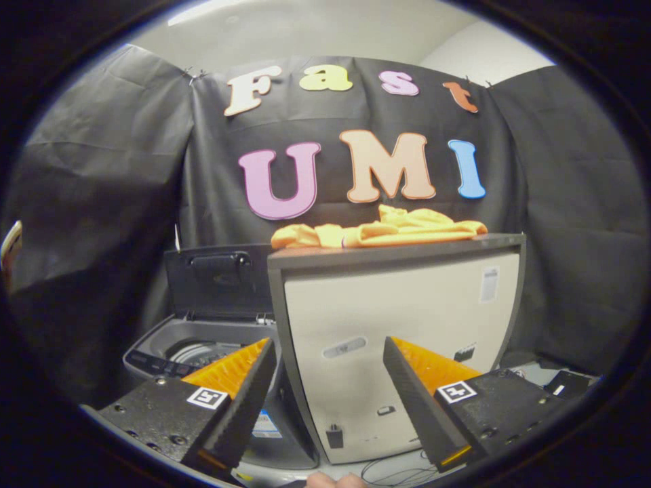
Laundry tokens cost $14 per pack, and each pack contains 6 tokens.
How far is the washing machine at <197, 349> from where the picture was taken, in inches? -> ~18.4 inches
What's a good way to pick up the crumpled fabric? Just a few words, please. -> Pinch a raised fold, lift gently.
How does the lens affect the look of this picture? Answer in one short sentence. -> It's a wide fisheye view with curved lines and dark corners.
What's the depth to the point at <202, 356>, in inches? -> ~17.9 inches
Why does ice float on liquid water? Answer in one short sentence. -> Ice floats because it is less dense than liquid water.
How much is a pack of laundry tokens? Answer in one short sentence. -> A pack of laundry tokens costs $14.
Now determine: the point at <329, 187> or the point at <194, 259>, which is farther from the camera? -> the point at <329, 187>
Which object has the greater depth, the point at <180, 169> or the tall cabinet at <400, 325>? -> the point at <180, 169>
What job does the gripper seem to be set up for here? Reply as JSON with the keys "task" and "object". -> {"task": "likely loading laundry into the washing machine", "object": "orange cloth"}
